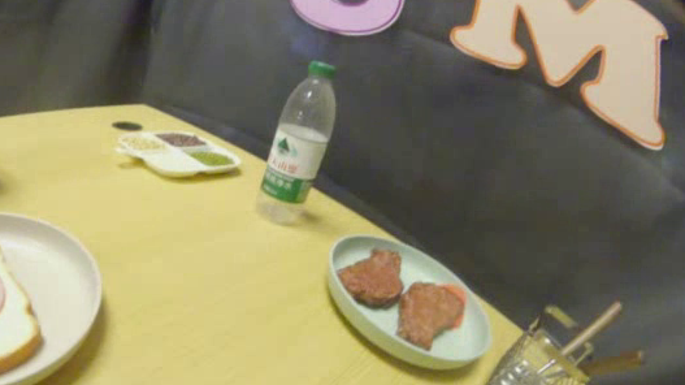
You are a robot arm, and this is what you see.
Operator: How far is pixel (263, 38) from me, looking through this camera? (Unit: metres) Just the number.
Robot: 0.81
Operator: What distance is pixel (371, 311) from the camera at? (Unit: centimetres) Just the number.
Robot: 41
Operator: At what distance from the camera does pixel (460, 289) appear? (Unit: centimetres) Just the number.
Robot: 49
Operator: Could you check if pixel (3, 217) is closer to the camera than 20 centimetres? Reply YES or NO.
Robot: NO.
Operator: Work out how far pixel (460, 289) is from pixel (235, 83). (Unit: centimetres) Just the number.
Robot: 64
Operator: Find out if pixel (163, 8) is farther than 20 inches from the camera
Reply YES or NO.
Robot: YES.
